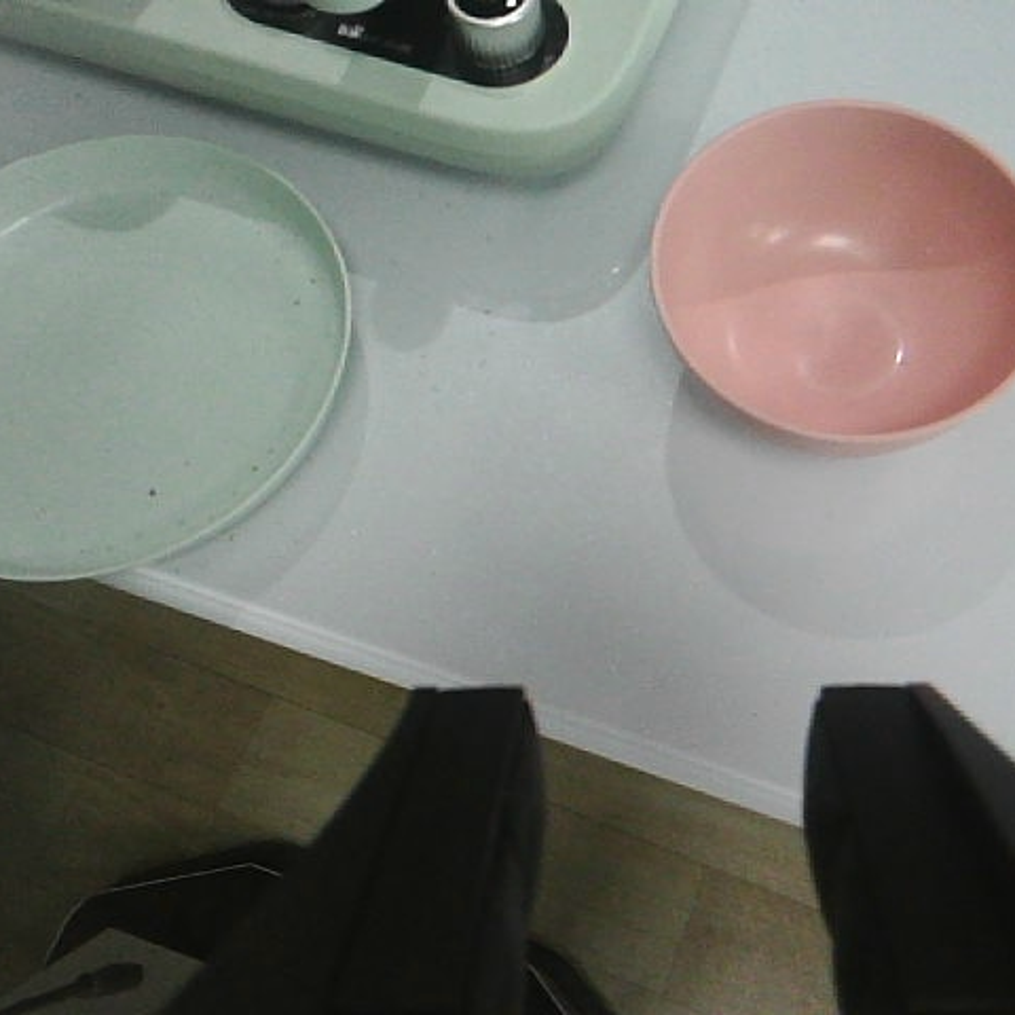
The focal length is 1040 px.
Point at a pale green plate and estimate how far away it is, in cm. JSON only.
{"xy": [163, 286], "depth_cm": 41.1}
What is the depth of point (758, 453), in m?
0.391
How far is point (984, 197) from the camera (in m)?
0.371
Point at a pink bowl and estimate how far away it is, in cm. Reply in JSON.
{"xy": [851, 259], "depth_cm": 40.3}
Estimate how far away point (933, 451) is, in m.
0.389
